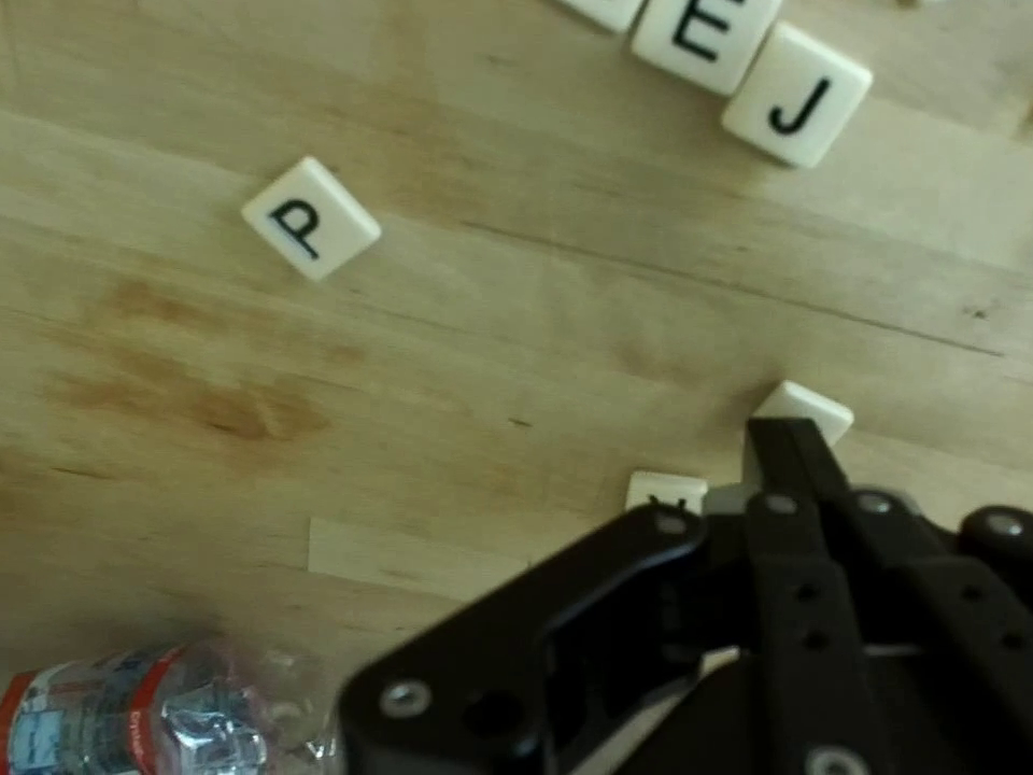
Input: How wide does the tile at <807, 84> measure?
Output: 1.8 cm.
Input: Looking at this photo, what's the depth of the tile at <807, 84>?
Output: 12.9 cm.
